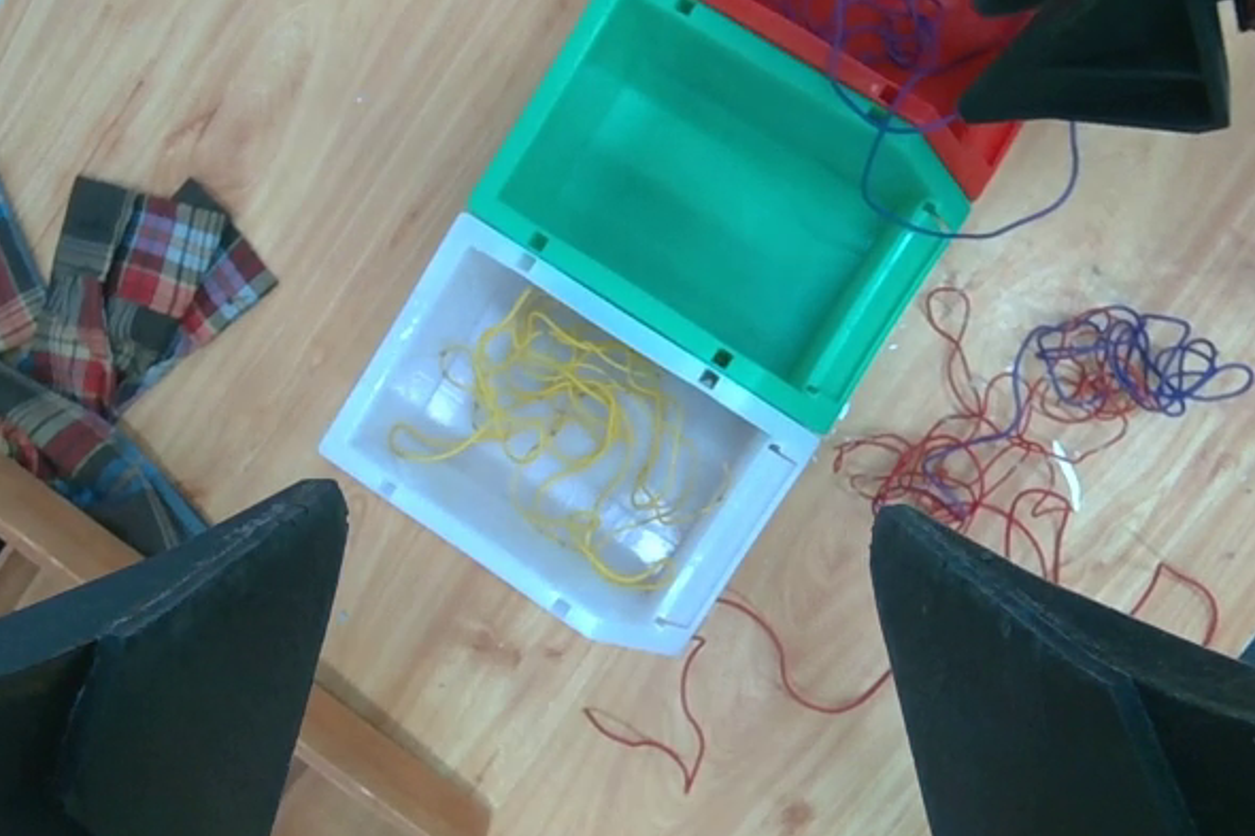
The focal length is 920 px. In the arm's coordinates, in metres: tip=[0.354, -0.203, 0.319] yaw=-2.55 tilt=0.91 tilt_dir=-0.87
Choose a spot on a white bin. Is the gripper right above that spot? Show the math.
White bin: at (751, 445)
Where the gripper would land: (700, 455)
Offset right in the image ≈ 0.025 m
Offset up in the image ≈ 0.006 m
Image right, in the arm's axes = (cos(yaw), sin(yaw)) = (cos(-2.55), sin(-2.55)) = (-0.830, -0.558)
Image up, in the arm's axes = (-sin(yaw), cos(yaw)) = (0.558, -0.830)
Move = offset right × image right + offset up × image up = 0.025 × (-0.830, -0.558) + 0.006 × (0.558, -0.830) = (-0.017, -0.019) m
Target = tip + move = (0.354, -0.203) + (-0.017, -0.019) = (0.337, -0.222) m
Length of the move = √((-0.017)² + (-0.019)²) = 0.025 m
Lined up (within 0.02 m)? 0.025 ≥ 0.02, so no
